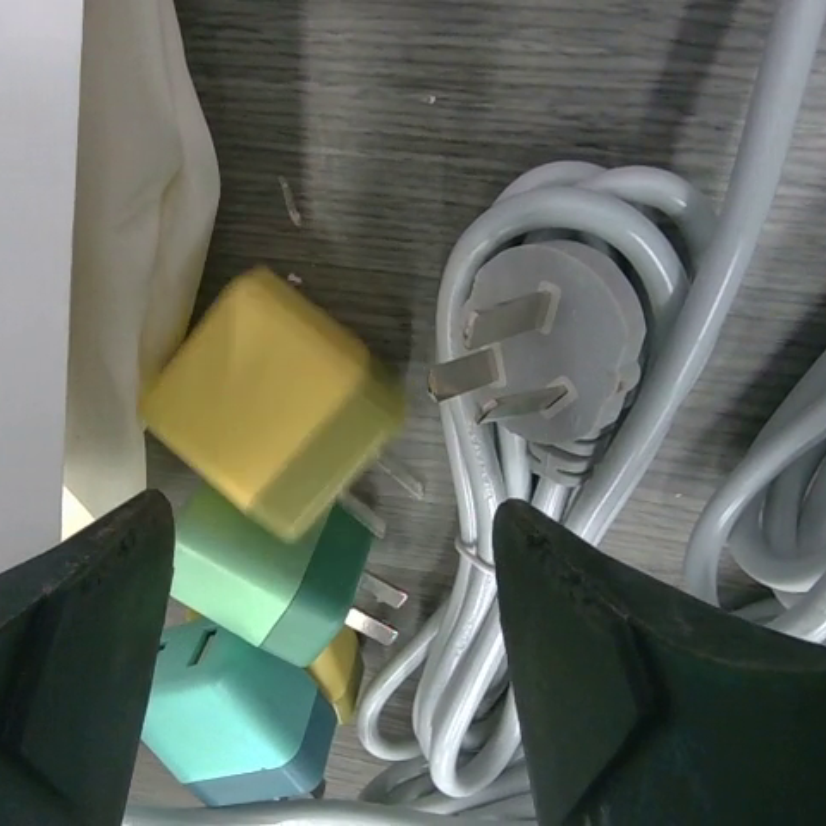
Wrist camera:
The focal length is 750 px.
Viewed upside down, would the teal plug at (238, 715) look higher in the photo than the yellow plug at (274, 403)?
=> Yes
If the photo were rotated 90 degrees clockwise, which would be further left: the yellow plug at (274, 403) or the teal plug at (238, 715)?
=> The teal plug
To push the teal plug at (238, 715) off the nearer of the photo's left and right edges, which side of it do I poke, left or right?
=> Right
